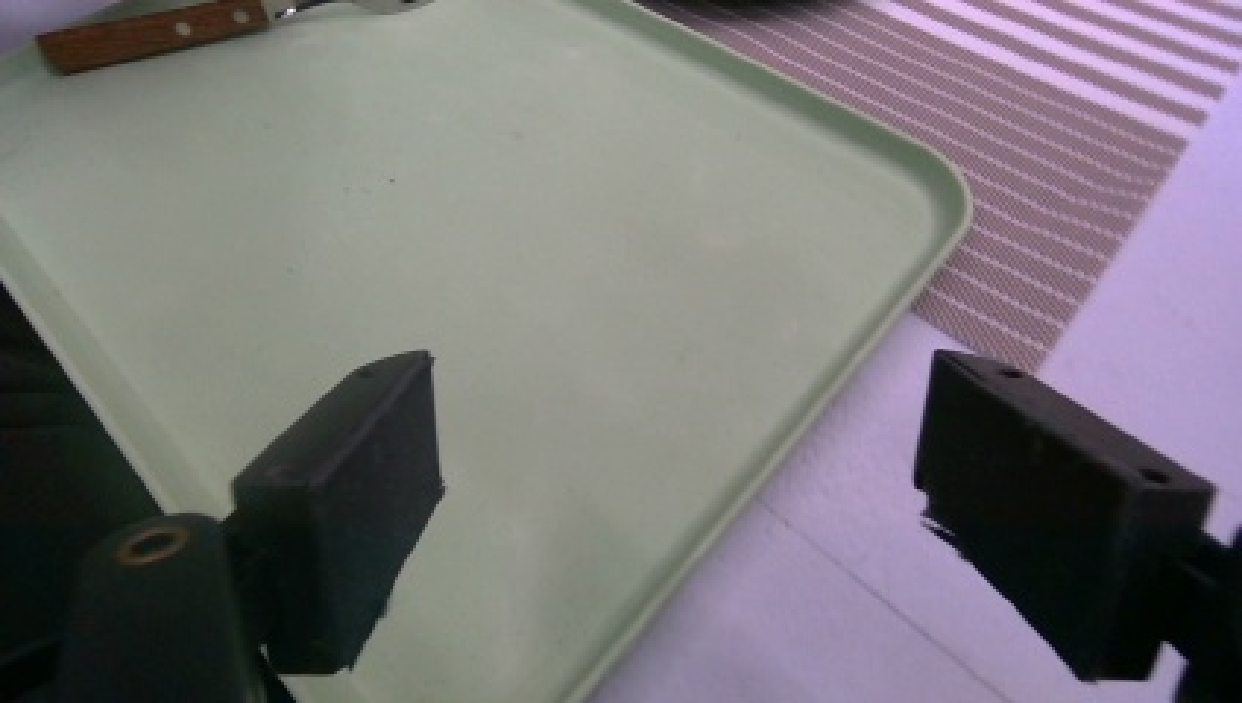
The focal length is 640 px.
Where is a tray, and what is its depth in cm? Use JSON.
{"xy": [514, 186], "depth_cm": 25.3}
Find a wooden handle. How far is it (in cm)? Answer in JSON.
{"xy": [89, 48], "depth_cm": 29.7}
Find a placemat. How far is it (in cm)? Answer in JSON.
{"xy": [1058, 92], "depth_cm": 27.7}
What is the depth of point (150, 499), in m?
0.19
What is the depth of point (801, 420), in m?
0.19
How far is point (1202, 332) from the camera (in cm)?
21.4
